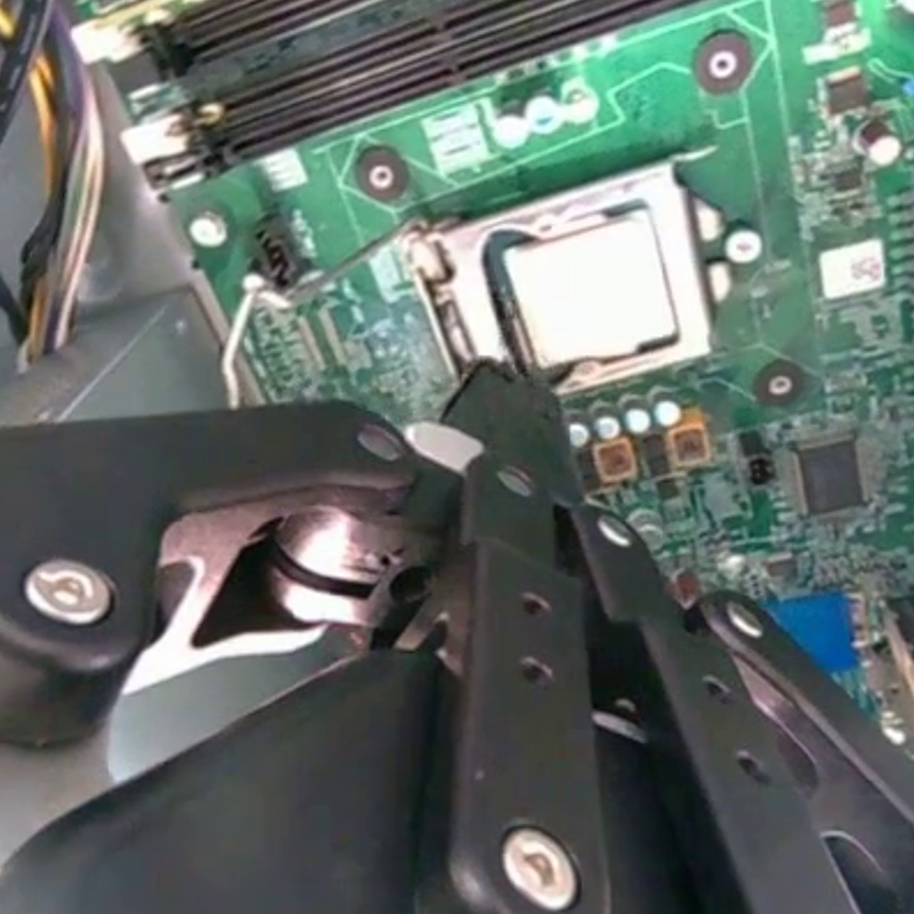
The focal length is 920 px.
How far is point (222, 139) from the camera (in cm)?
19.9
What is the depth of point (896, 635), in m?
0.245
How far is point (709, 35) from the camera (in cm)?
18.5
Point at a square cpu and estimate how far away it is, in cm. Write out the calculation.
Position in the image: (592, 298)
Opposite edges: (521, 316), (664, 270)
Size in the image = √((664 - 521)² + (316 - 270)²) = 150 px
Actual size ≈ 3.4 cm
Distance from the camera = focal length × actual size / size in the image = 920 × 3.4 / 150 = 20.9 cm
